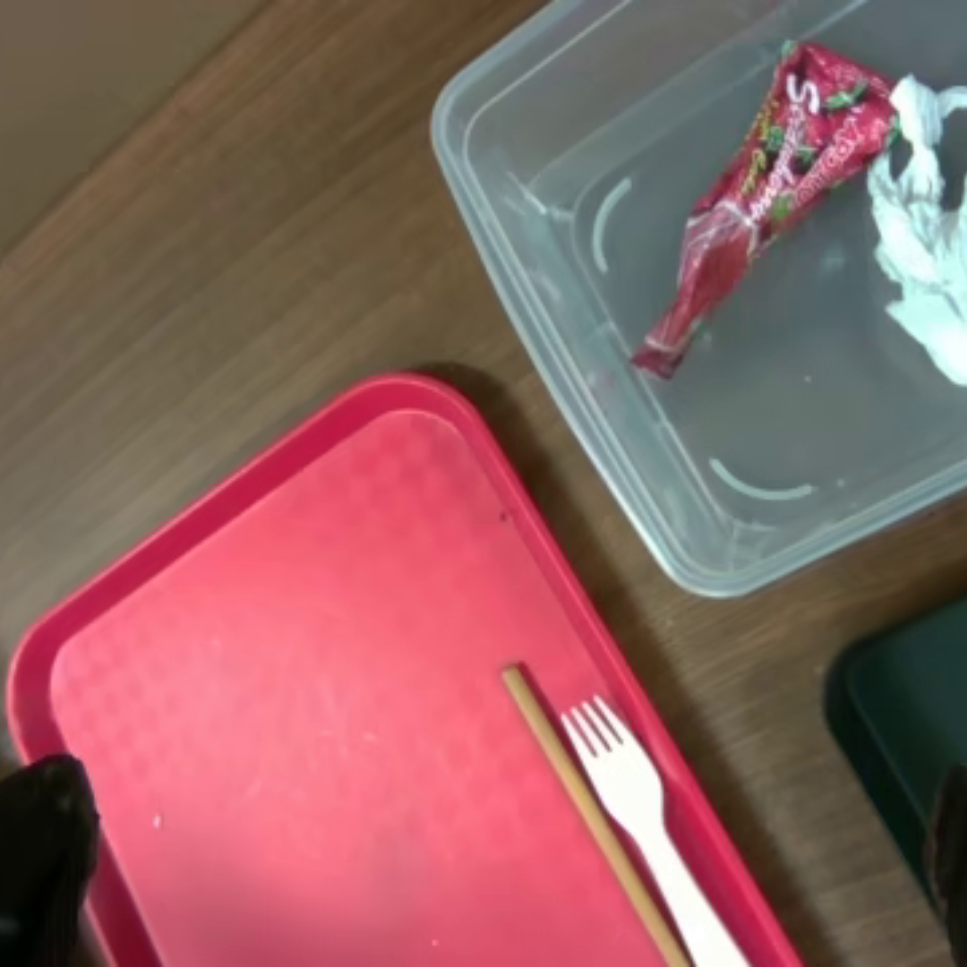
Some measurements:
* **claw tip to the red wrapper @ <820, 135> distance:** 30 cm.
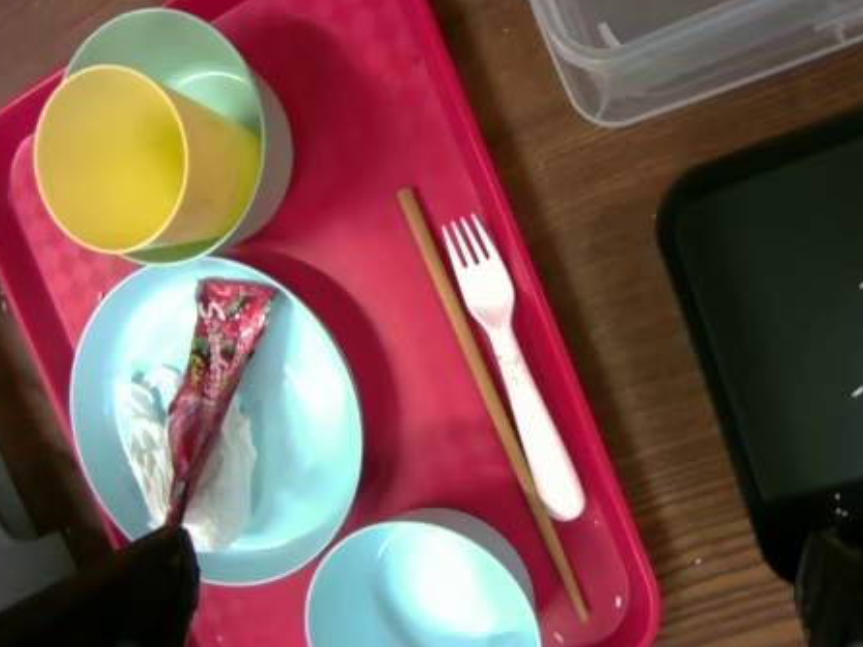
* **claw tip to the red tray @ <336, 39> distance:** 30 cm.
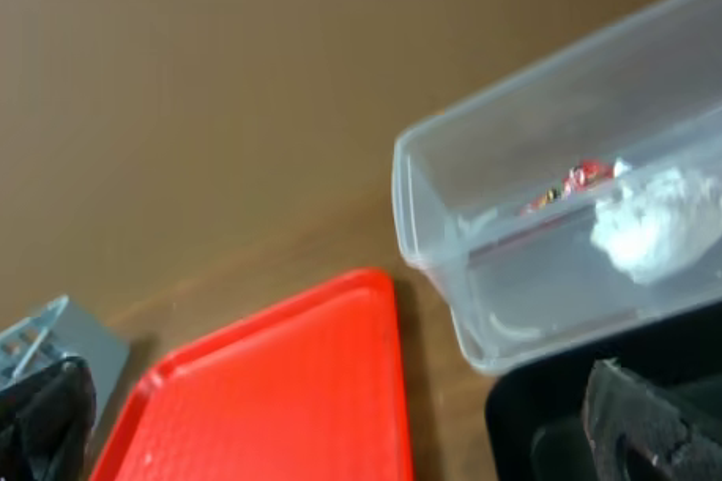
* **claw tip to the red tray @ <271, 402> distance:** 35 cm.
